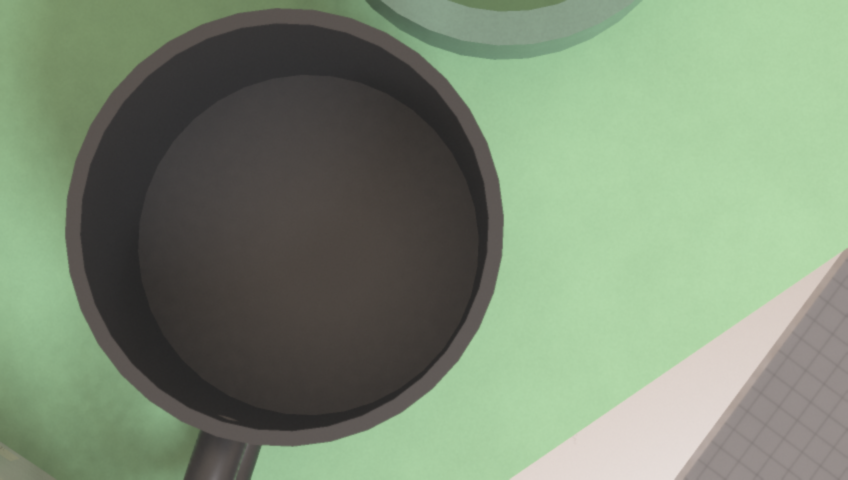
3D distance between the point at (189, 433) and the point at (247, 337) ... 27 mm
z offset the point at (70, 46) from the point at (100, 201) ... 64 mm
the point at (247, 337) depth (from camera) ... 471 mm
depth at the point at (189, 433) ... 474 mm
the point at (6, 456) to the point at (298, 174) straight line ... 93 mm
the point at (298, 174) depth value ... 473 mm
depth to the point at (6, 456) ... 461 mm
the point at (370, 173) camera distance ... 473 mm
